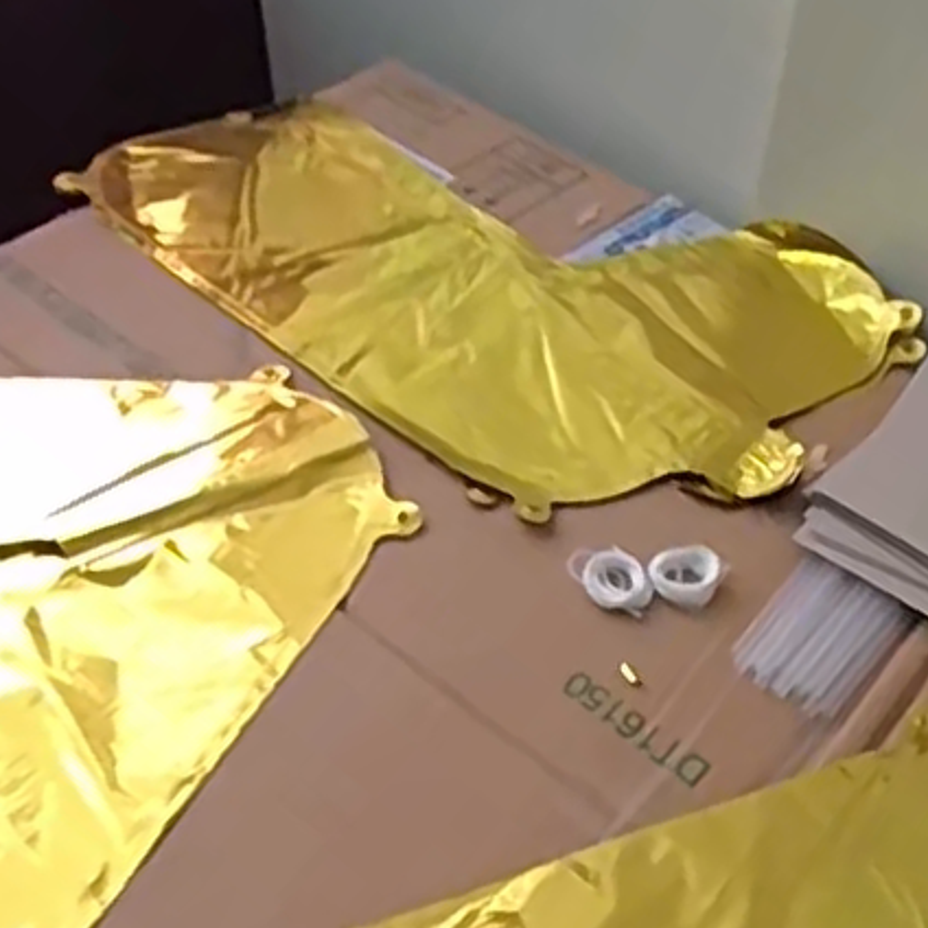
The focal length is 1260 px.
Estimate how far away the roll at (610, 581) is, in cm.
50.9
